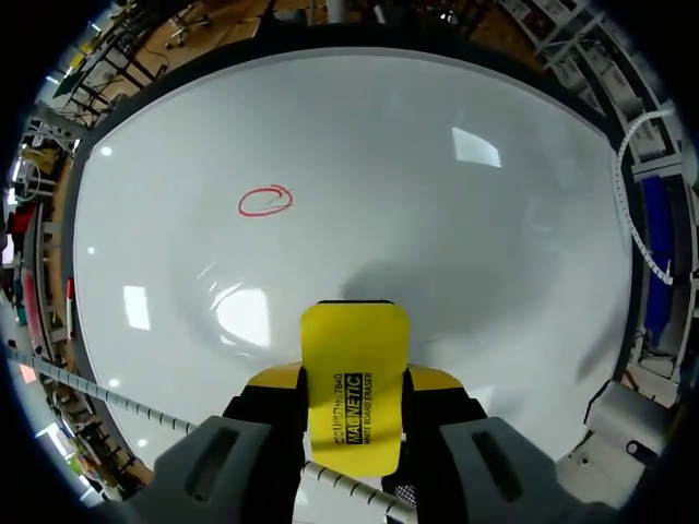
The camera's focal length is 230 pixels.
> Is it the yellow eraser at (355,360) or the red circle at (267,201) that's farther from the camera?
the red circle
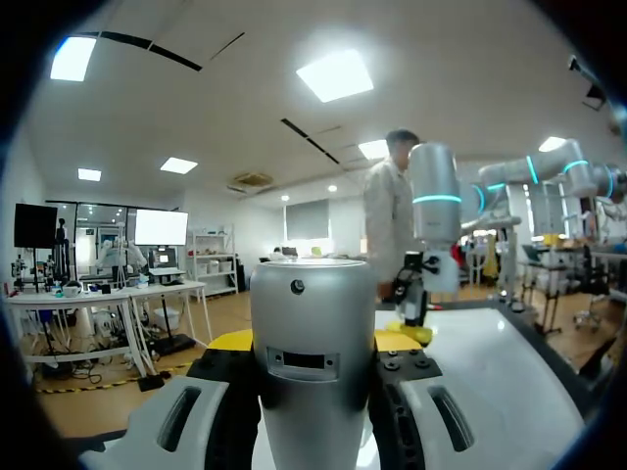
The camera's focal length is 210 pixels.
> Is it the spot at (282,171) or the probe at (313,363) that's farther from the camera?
the spot at (282,171)
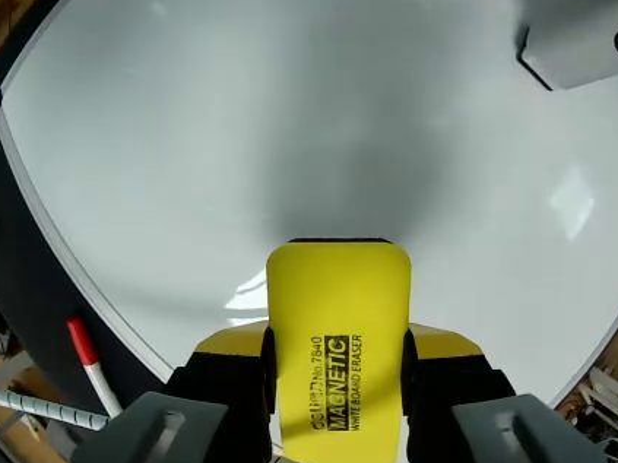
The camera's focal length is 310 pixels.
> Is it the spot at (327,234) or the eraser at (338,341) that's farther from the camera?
the spot at (327,234)
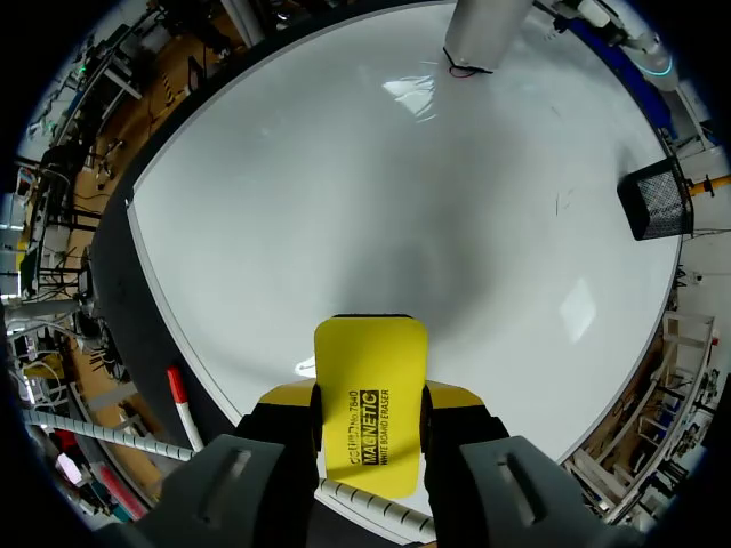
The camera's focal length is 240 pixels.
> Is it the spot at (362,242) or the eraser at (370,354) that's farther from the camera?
the spot at (362,242)
